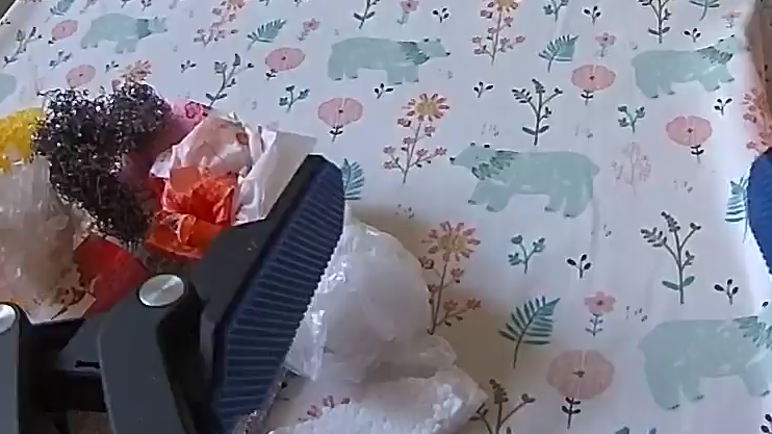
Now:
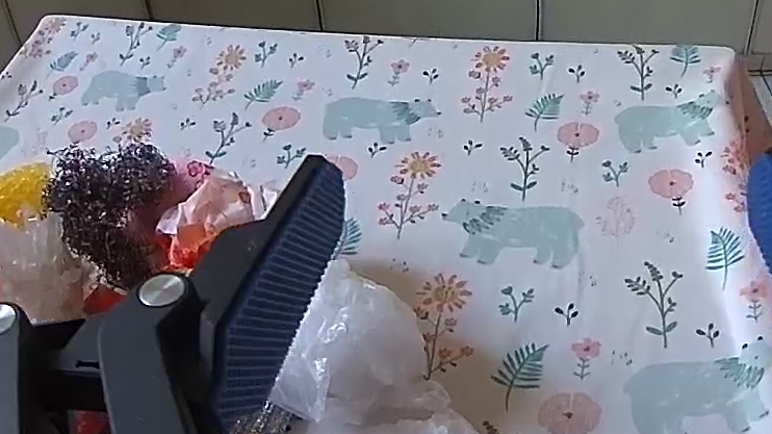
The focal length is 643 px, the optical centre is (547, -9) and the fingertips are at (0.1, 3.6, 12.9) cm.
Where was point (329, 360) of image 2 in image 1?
[328, 312]
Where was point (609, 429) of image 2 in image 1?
[621, 390]
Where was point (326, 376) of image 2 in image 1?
[323, 329]
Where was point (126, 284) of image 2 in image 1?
[119, 236]
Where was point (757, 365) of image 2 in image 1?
out of view
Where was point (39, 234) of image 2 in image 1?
[24, 179]
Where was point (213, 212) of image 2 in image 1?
[209, 154]
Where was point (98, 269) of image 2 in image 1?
[89, 216]
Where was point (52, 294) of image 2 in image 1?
[38, 241]
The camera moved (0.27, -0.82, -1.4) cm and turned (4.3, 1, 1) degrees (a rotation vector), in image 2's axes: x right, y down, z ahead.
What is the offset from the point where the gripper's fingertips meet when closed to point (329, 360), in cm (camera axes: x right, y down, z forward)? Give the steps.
In image 1: (328, 312)
Lens distortion: too large to triangulate
Estimated depth ≈ 17.2 cm
Right of the camera ≈ -6.9 cm
Down from the camera ≈ 11.8 cm
Offset = (right, down, depth) - fingertips = (-6.9, 11.8, 17.2) - (0.1, 3.6, 12.9) = (-7.0, 8.2, 4.3) cm
Would closing now pinch that exact spot? no
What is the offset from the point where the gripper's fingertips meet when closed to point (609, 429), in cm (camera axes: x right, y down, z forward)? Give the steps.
In image 1: (621, 390)
Lens distortion: too large to triangulate
Estimated depth ≈ 19.6 cm
Right of the camera ≈ 2.3 cm
Down from the camera ≈ 16.1 cm
Offset = (right, down, depth) - fingertips = (2.3, 16.1, 19.6) - (0.1, 3.6, 12.9) = (2.2, 12.5, 6.7) cm
Would closing now pinch that exact spot? no
